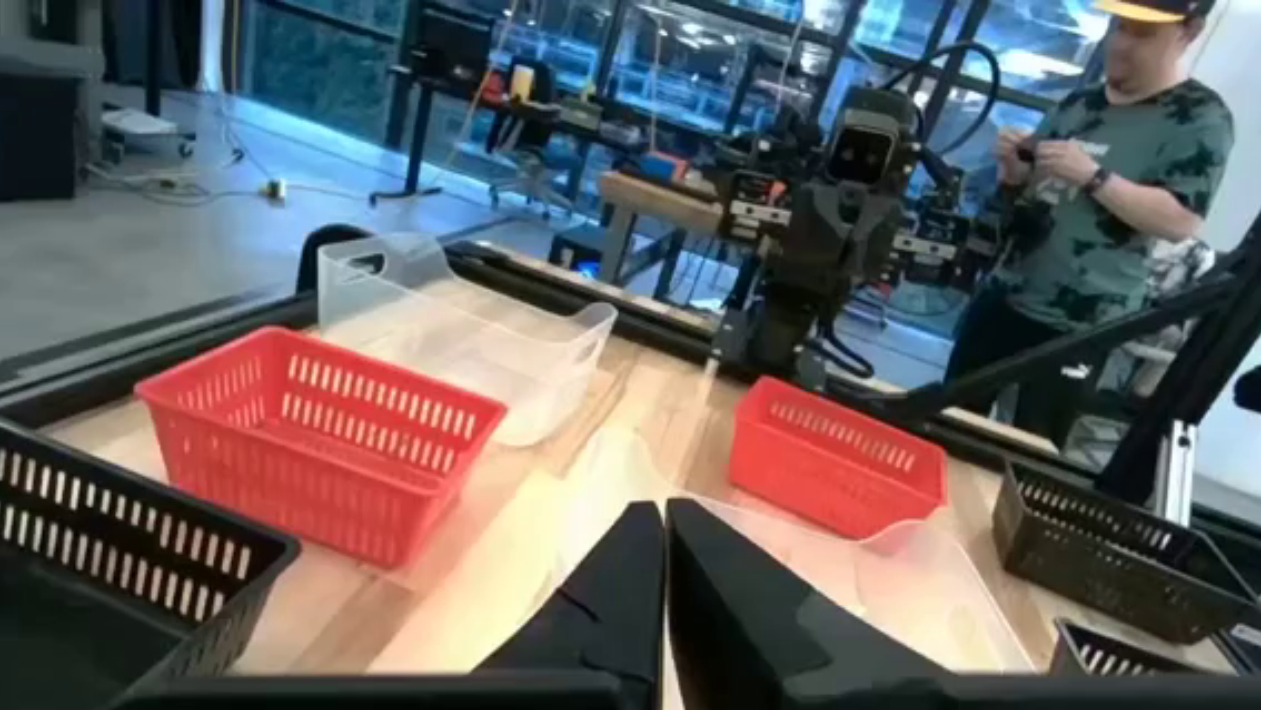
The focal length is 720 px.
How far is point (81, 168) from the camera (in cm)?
333.4
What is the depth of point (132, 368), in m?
0.42
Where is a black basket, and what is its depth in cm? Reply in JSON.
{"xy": [76, 582], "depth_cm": 29.0}
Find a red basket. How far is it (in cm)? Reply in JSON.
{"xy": [267, 448], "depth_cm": 33.0}
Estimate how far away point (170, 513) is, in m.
0.28
